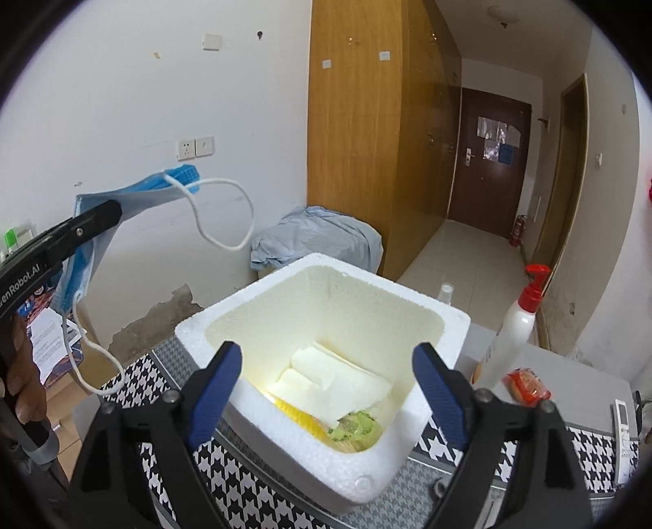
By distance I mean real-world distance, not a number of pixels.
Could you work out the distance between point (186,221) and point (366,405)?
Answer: 105 cm
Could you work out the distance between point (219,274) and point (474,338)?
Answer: 118 cm
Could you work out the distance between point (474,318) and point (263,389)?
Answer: 169 cm
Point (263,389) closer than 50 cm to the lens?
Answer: Yes
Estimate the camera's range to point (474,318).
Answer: 153 cm
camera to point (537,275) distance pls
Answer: 20 cm
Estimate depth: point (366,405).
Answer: 23 cm
